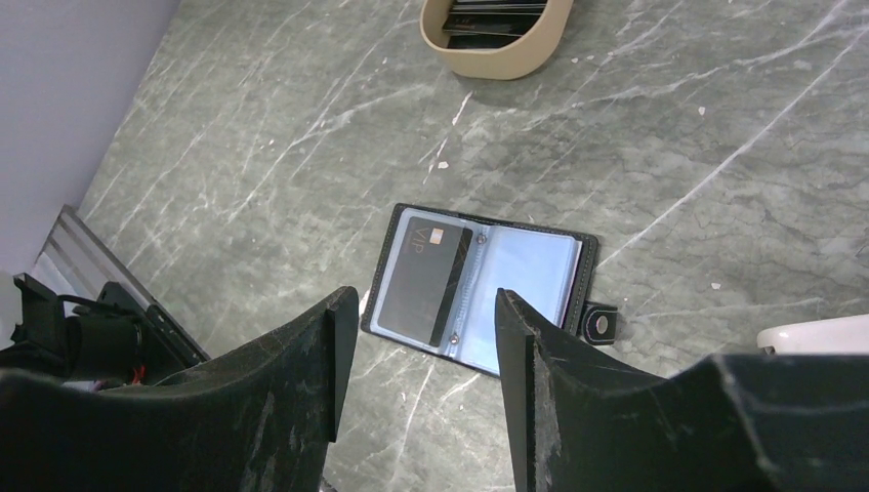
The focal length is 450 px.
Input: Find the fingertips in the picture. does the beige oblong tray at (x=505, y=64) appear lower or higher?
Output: Higher.
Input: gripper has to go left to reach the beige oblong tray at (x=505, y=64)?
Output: Nope.
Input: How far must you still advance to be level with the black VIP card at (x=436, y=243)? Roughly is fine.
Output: 13 centimetres.
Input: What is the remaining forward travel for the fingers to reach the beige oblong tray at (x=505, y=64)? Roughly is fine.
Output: 22 centimetres.
